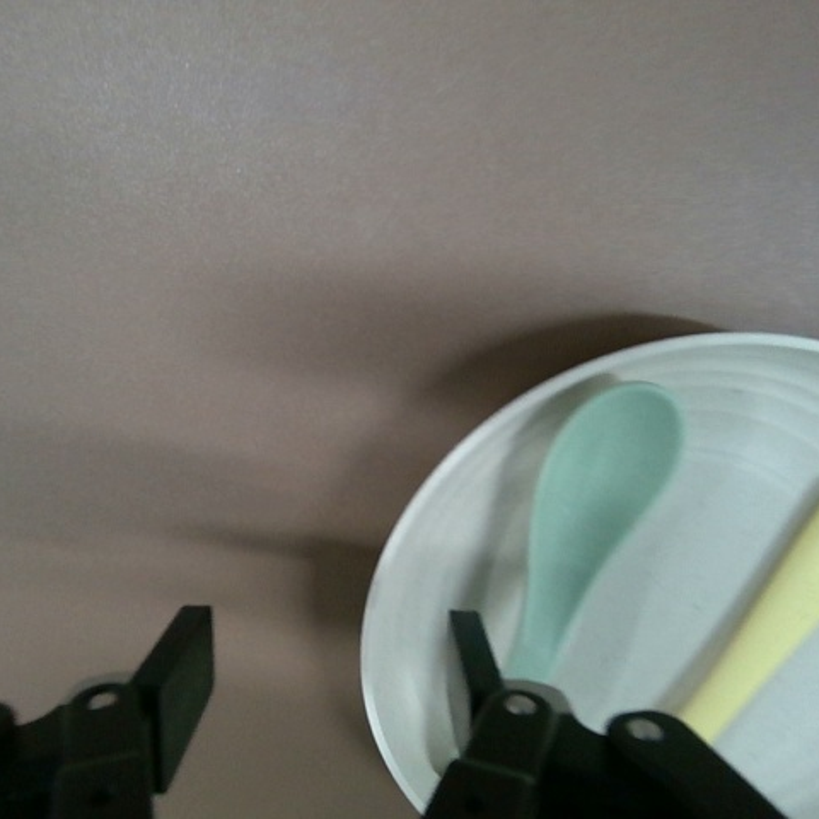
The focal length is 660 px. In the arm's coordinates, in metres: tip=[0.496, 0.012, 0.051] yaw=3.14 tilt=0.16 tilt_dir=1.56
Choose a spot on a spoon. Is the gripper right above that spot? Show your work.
Spoon: pixel (613, 456)
Where the gripper would land: (339, 562)
Error right in the image ≈ 0.083 m
Error up in the image ≈ 0.040 m
Image right, in the arm's axes = (cos(yaw), sin(yaw)) = (cos(3.14), sin(3.14)) = (-1.000, 0.002)
Image up, in the arm's axes = (-sin(yaw), cos(yaw)) = (-0.002, -1.000)
Move = error right · image right + error up · image up = 0.083 · (-1.000, 0.002) + 0.040 · (-0.002, -1.000) = (-0.083, -0.040) m
Target = tip + move = (0.496, 0.012) + (-0.083, -0.040) = (0.413, -0.028) m
Distance to move = √((-0.083)² + (-0.040)²) = 0.092 m
Lined up (within 0.02 m)? 0.092 ≥ 0.02, so no
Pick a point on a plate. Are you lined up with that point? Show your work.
Plate: pixel (784, 410)
Where the gripper would land: (339, 562)
Error right in the image ≈ 0.139 m
Error up in the image ≈ 0.050 m
Image right, in the arm's axes = (cos(yaw), sin(yaw)) = (cos(3.14), sin(3.14)) = (-1.000, 0.002)
Image up, in the arm's axes = (-sin(yaw), cos(yaw)) = (-0.002, -1.000)
Move = error right · image right + error up · image up = 0.139 · (-1.000, 0.002) + 0.050 · (-0.002, -1.000) = (-0.139, -0.050) m
Target = tip + move = (0.496, 0.012) + (-0.139, -0.050) = (0.357, -0.038) m
Distance to move = √((-0.139)² + (-0.050)²) = 0.148 m
Lined up (within 0.02 m)? 0.148 ≥ 0.02, so no
